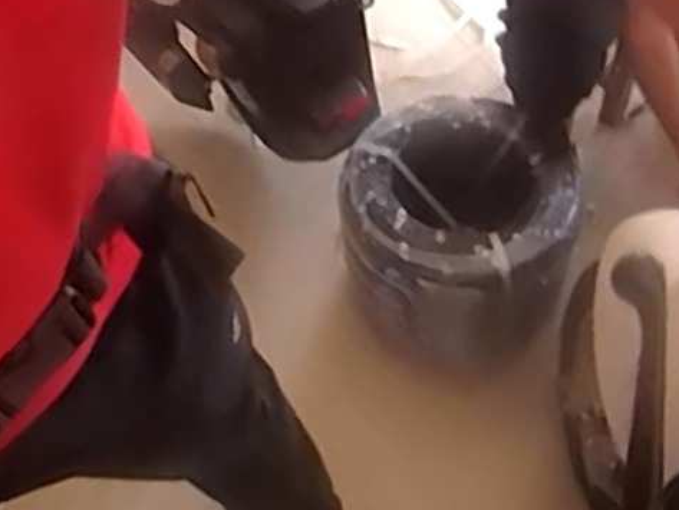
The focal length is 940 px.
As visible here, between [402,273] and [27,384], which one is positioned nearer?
[27,384]

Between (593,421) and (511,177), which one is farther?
(511,177)

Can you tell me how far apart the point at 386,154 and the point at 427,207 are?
0.303 ft

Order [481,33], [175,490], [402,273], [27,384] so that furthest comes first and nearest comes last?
1. [481,33]
2. [402,273]
3. [175,490]
4. [27,384]

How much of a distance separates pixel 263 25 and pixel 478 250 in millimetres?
410

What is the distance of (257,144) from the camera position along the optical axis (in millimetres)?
1641

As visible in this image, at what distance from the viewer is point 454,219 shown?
4.313 feet

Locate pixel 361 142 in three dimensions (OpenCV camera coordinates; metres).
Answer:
(0.030, -0.155, 1.314)

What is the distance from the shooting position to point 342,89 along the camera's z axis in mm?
1301

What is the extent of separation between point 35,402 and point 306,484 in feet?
2.156

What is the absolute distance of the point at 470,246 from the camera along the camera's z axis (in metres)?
1.232

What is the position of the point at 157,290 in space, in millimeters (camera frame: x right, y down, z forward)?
(-120, 24, 626)

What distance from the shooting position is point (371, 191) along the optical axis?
50.12 inches

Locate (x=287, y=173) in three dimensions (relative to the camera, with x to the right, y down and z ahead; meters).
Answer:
(-0.089, -0.141, 1.638)

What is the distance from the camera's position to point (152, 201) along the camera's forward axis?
0.457m

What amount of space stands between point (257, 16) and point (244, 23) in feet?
0.064

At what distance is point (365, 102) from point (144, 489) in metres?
0.615

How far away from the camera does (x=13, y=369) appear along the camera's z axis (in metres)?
0.394

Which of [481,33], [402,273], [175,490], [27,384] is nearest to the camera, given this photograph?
[27,384]

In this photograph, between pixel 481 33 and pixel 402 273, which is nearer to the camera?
pixel 402 273

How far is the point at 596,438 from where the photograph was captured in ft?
3.609

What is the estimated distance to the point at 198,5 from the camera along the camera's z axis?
4.084ft
